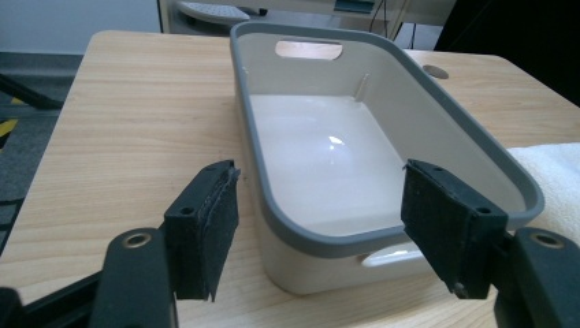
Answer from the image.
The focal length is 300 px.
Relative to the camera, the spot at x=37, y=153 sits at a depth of 96.3 centimeters.
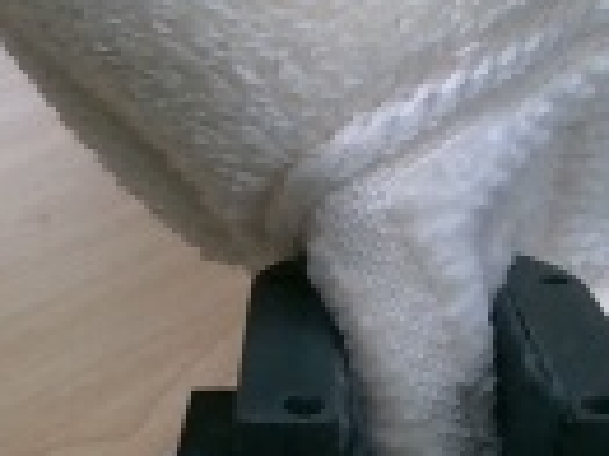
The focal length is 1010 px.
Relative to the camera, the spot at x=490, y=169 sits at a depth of 9.5 centimeters.
